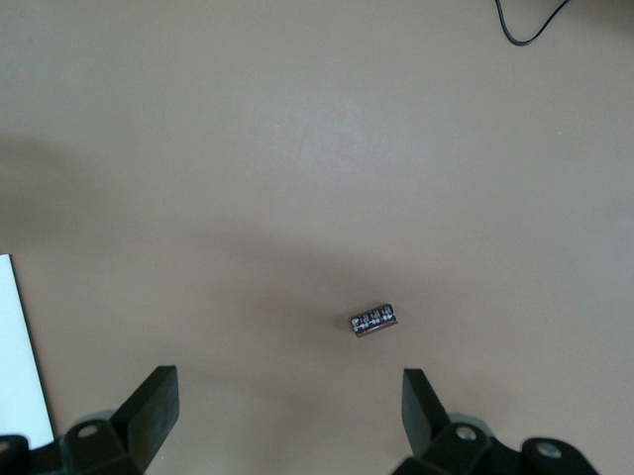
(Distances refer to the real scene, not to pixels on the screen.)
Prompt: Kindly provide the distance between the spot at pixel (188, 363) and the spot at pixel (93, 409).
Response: 6.9 inches

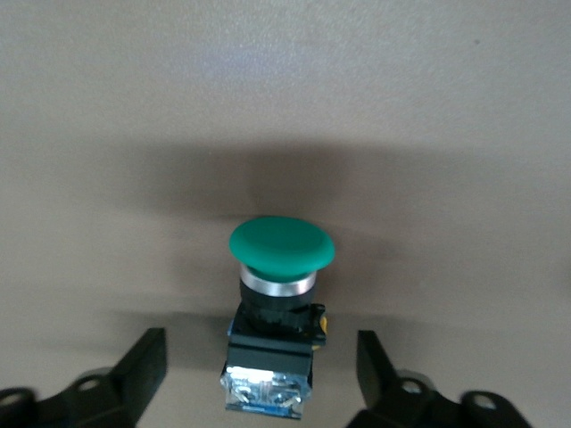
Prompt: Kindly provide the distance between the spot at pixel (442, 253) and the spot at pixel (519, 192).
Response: 1.5 inches

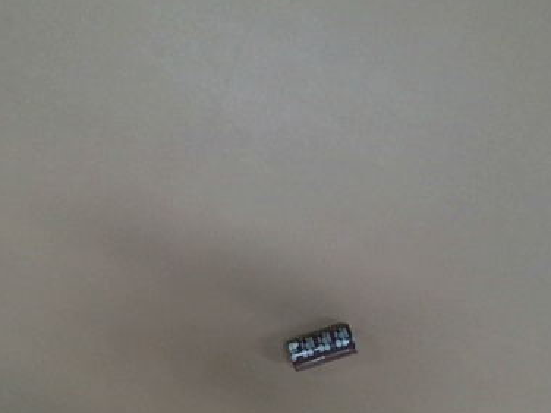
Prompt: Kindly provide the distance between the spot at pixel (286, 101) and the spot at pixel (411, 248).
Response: 7.1 inches

